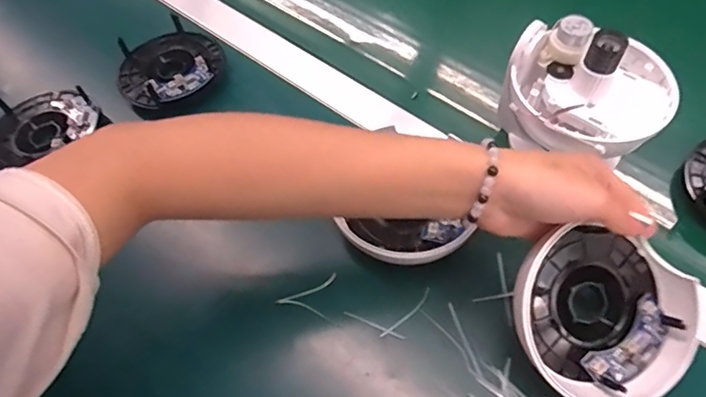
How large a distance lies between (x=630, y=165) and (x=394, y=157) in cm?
83.7

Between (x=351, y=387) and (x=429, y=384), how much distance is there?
0.05m

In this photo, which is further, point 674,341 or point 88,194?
point 674,341

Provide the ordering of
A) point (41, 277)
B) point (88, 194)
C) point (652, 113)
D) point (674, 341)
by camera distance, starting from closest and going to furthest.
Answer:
point (41, 277), point (88, 194), point (674, 341), point (652, 113)

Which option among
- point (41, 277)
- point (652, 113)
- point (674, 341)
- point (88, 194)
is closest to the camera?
point (41, 277)

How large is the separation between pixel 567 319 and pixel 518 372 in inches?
1.92

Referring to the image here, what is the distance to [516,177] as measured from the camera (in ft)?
0.89

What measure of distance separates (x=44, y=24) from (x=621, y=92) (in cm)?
76.9

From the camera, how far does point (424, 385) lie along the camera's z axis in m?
0.35

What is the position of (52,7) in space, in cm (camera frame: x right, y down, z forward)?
(-42.6, -27.0, 72.9)

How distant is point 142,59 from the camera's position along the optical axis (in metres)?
0.52

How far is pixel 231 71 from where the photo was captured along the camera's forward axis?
534 mm

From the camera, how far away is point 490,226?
0.985 ft

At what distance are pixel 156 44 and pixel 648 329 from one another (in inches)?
19.49

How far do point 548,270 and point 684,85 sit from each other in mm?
774

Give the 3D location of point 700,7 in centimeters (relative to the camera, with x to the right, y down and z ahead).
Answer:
(57.2, -31.3, 82.8)

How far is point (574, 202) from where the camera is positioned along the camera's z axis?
277 millimetres

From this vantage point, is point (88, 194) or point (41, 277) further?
point (88, 194)

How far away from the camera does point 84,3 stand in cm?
74.6

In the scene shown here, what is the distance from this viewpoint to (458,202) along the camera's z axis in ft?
0.94

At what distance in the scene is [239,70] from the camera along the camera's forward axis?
21.31 inches

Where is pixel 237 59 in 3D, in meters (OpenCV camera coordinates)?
(-0.119, -0.143, 0.527)

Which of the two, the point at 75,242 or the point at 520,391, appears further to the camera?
the point at 520,391
